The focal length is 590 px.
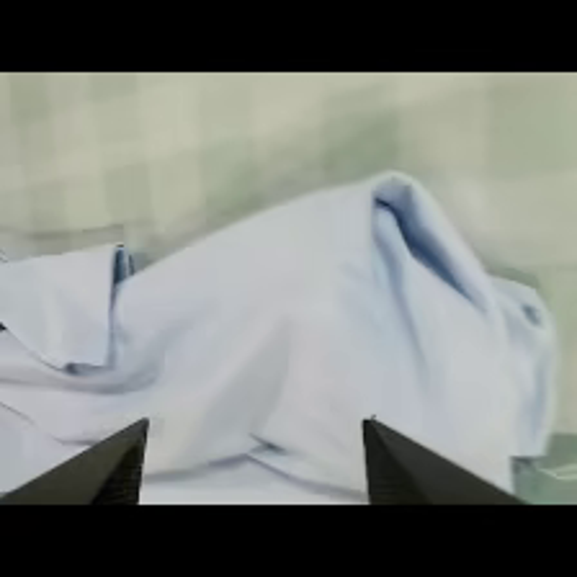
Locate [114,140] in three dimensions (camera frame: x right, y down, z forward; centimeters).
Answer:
(-8.5, -11.3, 37.0)

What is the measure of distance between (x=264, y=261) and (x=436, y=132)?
10.2 centimetres

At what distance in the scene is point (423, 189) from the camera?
10.90 inches

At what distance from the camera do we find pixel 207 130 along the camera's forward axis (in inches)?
13.10

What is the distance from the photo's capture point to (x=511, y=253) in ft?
0.88

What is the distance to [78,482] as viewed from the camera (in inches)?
5.58

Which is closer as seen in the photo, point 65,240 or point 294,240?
point 294,240

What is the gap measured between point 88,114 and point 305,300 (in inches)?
7.62

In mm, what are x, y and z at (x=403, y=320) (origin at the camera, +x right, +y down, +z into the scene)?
(74, 0, 286)

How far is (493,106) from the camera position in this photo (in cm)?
25.5

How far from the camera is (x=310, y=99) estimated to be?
296 mm

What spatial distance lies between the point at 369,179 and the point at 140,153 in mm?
149

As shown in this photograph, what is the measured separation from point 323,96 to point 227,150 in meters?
0.06

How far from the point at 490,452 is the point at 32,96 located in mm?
354

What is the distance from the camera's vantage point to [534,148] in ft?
0.83

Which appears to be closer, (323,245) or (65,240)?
(323,245)

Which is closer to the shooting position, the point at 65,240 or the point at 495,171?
the point at 495,171

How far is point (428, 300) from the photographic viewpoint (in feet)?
0.91

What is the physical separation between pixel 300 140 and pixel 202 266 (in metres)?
0.08

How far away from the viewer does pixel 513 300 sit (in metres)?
0.27

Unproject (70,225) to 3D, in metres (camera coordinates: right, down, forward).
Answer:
(-0.125, -0.066, 0.410)
